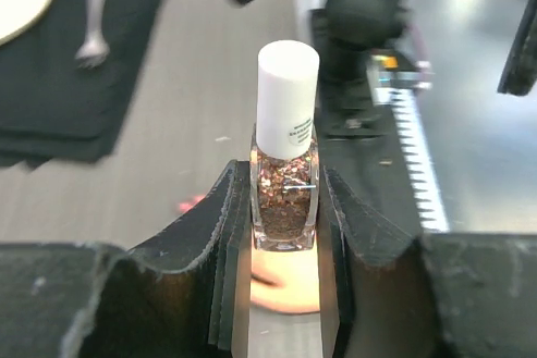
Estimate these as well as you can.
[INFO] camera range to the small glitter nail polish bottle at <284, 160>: 11.8 cm
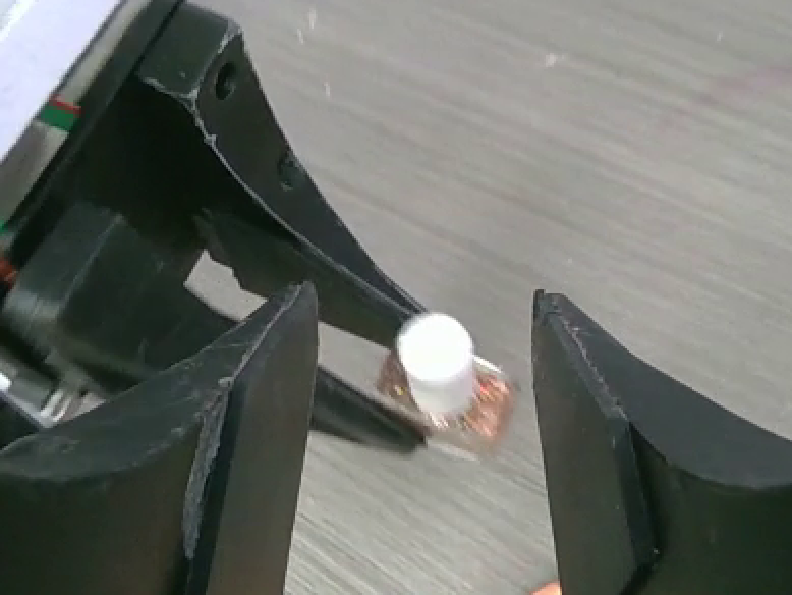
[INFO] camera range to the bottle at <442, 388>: 17.4 cm
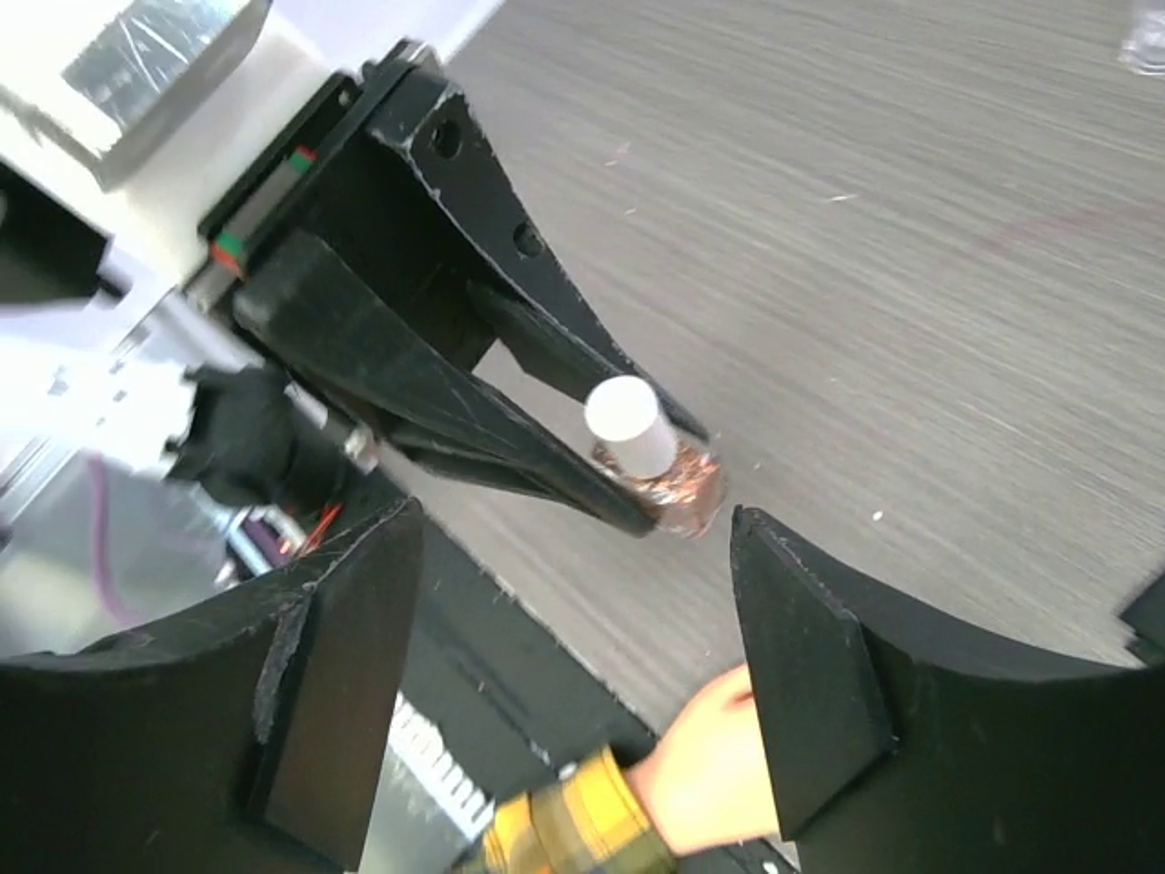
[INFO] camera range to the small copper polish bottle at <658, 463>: 17.3 cm
